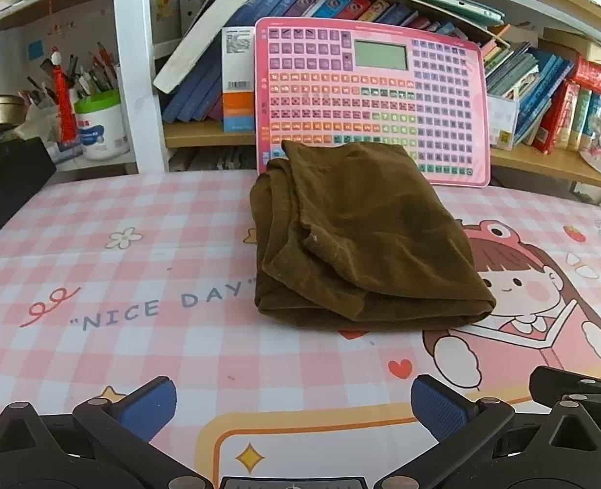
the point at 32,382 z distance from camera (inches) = 7.6
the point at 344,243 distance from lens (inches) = 10.1
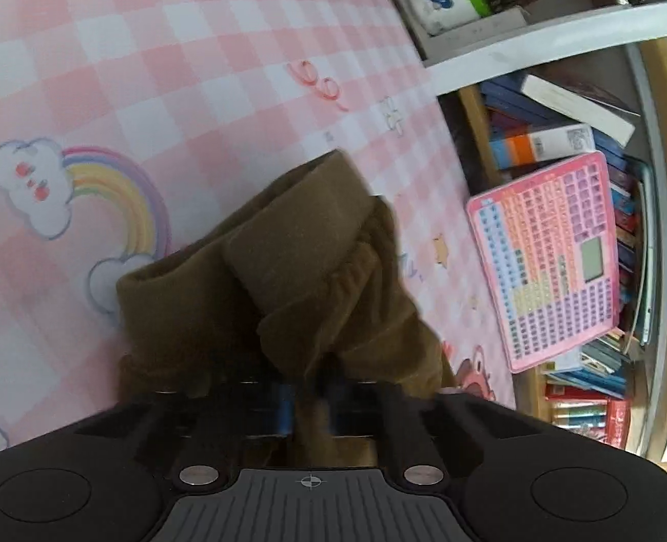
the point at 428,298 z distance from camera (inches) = 13.3
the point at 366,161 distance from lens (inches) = 11.1
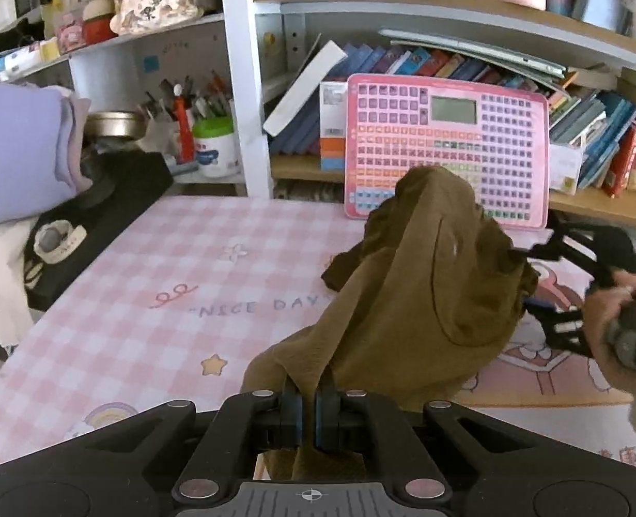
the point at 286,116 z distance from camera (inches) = 20.9
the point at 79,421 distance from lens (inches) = 11.3
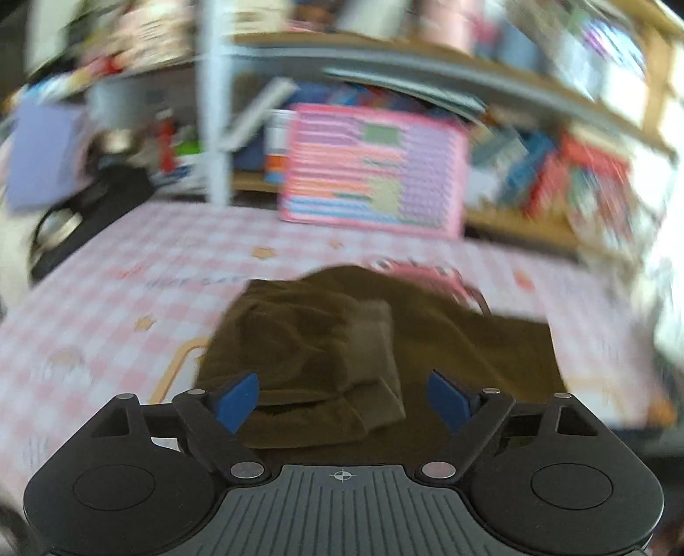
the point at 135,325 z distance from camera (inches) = 12.5
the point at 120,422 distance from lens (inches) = 2.9
